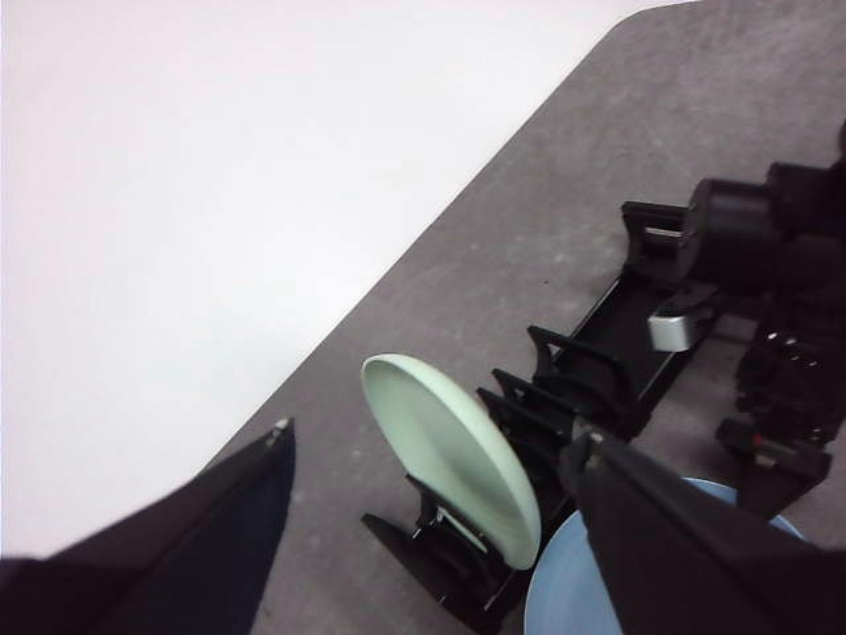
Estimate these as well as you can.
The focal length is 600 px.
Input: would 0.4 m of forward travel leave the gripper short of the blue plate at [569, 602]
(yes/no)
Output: No.
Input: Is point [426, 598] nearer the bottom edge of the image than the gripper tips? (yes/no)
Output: Yes.
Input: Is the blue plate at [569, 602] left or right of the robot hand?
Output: Right.
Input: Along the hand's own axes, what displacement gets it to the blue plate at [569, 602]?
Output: Right by 0.104 m, down by 0.292 m and forward by 0.240 m.
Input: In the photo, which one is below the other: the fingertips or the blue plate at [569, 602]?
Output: The blue plate at [569, 602].
